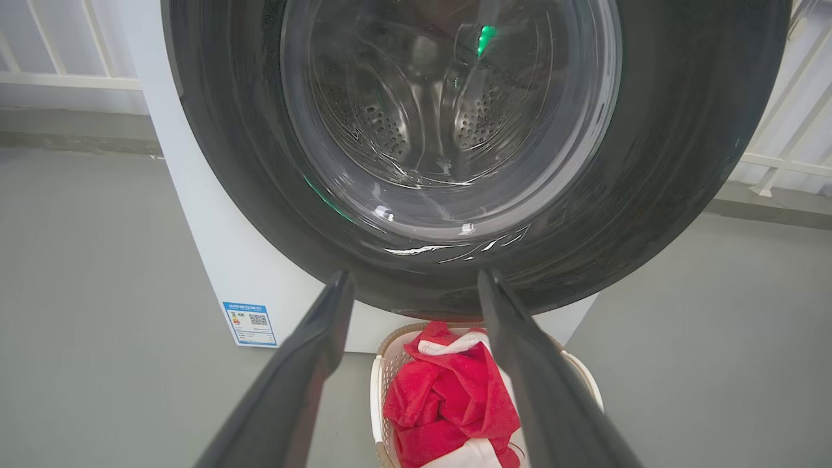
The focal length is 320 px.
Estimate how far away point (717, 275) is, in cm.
86.3
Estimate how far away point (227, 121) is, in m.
0.293
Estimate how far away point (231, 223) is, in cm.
39.5
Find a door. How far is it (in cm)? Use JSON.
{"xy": [650, 195], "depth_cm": 28.4}
